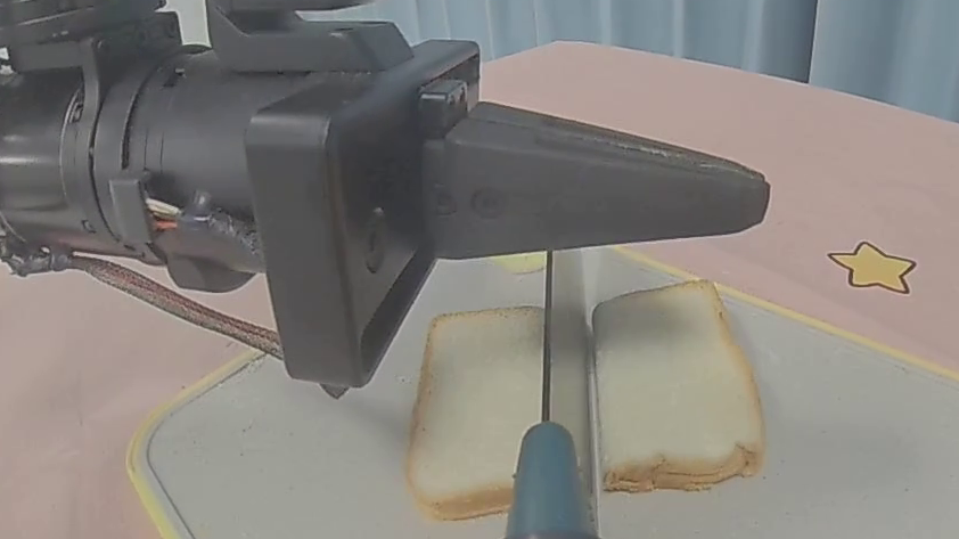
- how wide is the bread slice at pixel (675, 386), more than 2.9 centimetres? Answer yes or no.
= yes
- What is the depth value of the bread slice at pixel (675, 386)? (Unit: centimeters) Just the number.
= 17.2
